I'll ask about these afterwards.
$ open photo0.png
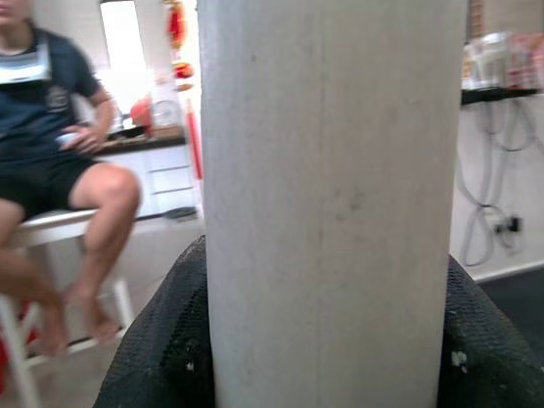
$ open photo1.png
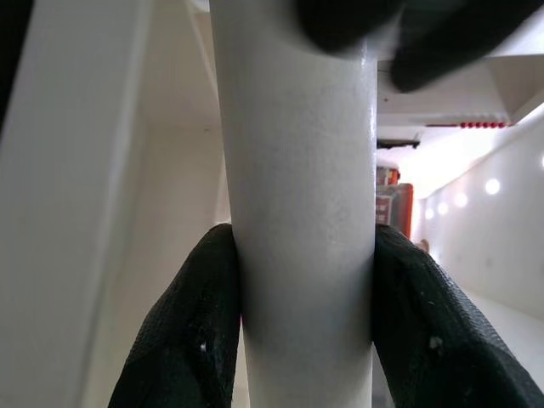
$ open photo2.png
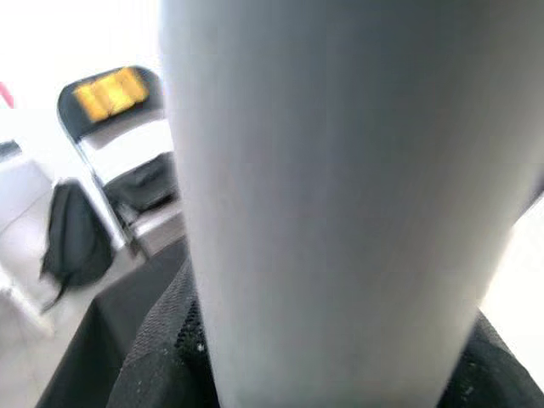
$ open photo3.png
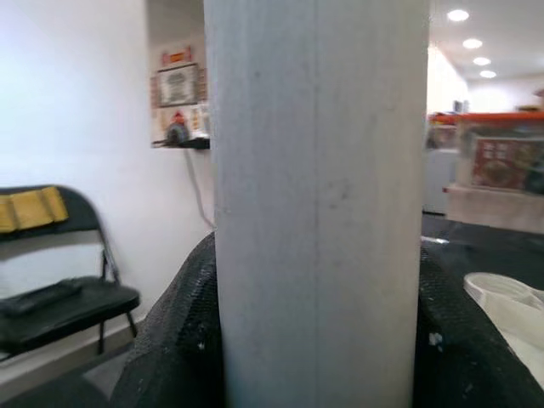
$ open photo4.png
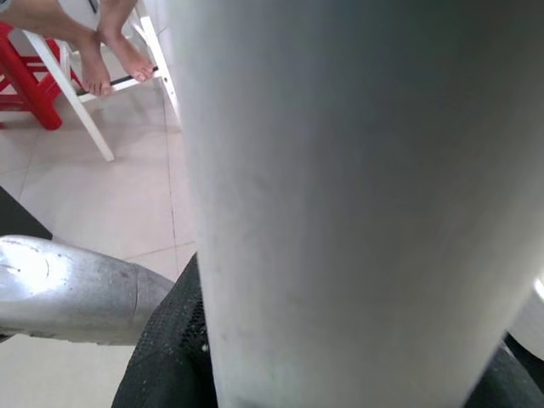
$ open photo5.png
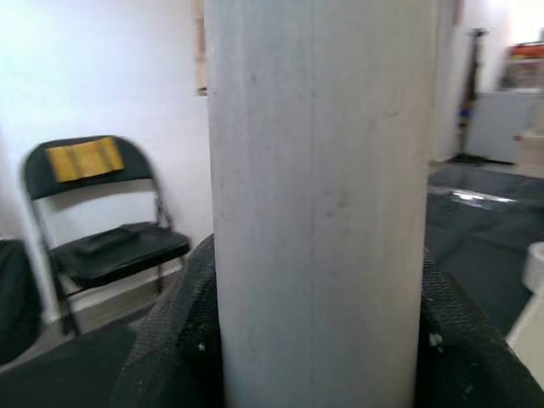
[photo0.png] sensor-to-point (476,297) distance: 66mm
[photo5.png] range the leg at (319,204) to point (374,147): 13mm
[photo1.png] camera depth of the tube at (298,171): 69mm
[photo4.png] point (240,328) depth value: 64mm
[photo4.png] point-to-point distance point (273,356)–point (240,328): 8mm
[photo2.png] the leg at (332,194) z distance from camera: 47mm
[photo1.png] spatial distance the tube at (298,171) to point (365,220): 20mm
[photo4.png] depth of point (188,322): 69mm
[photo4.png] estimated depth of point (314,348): 62mm
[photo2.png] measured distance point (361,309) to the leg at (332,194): 20mm
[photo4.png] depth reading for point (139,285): 364mm
